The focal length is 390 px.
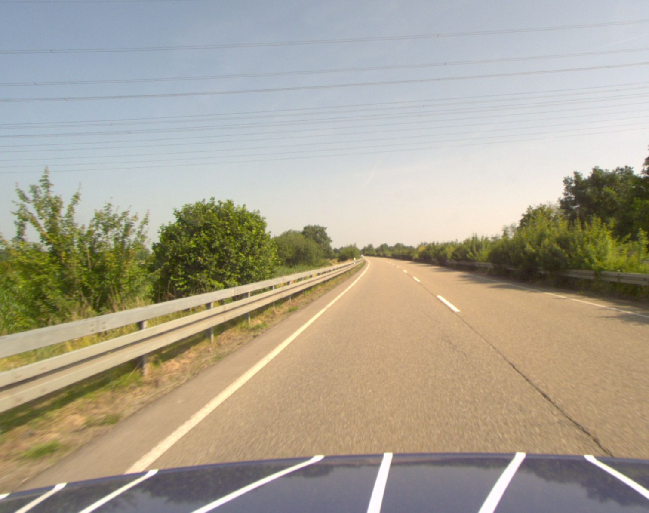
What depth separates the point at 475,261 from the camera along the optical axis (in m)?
28.6

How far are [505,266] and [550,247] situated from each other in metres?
7.33

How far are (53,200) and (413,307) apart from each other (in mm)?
9346

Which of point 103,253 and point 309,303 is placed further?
point 309,303

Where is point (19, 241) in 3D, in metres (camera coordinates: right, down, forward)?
(-7.00, -0.34, 10.58)

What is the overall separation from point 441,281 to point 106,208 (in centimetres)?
1635

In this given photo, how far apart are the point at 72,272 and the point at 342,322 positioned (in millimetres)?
6307

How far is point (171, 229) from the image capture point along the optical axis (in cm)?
1348

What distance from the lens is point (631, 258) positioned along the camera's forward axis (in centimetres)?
1053

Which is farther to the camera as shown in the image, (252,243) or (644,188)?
(644,188)

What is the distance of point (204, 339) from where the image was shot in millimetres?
7190

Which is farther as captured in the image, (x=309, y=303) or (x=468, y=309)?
(x=309, y=303)

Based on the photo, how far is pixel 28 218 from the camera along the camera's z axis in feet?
35.2

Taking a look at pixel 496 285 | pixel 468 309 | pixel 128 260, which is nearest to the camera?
pixel 128 260

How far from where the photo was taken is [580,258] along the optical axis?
12.4 m

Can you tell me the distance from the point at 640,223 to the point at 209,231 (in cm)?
4541

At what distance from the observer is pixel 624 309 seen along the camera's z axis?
9216 mm

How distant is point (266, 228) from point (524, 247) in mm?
12301

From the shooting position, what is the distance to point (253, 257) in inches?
568

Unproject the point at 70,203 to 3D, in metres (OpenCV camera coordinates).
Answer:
(-5.79, -1.22, 10.32)

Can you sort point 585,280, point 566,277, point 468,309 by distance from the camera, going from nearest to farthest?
point 468,309 < point 585,280 < point 566,277

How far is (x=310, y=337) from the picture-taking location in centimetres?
828

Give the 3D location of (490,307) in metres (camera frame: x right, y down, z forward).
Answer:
(4.86, 1.48, 10.70)
